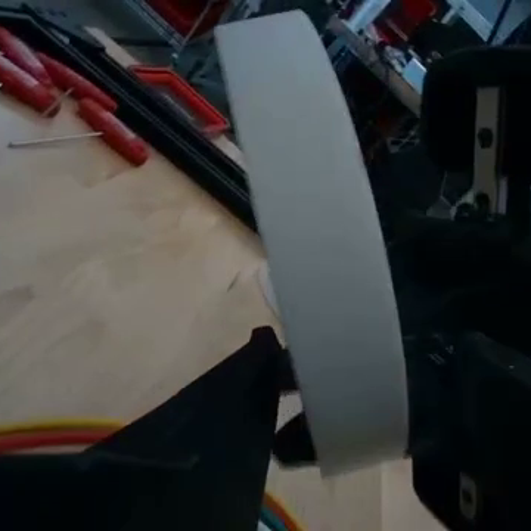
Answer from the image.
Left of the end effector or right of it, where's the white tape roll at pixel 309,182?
Left

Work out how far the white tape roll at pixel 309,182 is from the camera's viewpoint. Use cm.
8.1 cm

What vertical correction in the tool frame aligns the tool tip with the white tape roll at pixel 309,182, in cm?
4.1 cm up

